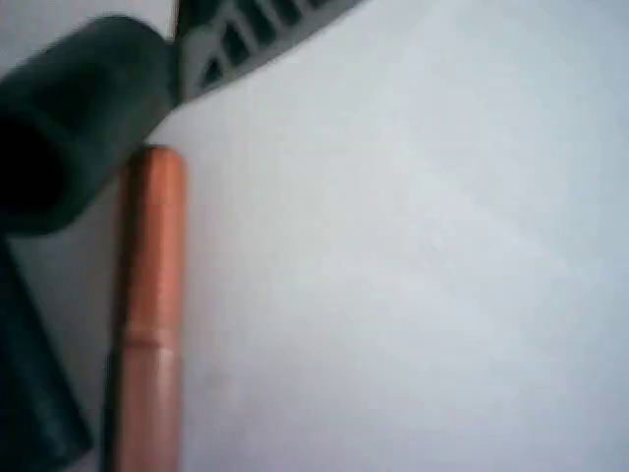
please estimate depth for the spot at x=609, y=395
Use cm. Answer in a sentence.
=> The estimated depth of the spot at x=609, y=395 from the camera is 16.2 centimetres.
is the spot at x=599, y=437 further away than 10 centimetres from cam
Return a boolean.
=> true
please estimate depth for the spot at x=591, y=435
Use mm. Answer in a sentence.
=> The spot at x=591, y=435 is at a depth of 165 millimetres.
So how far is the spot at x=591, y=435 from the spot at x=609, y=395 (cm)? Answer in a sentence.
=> Between the spot at x=591, y=435 and the spot at x=609, y=395, the distance is 1.7 centimetres.
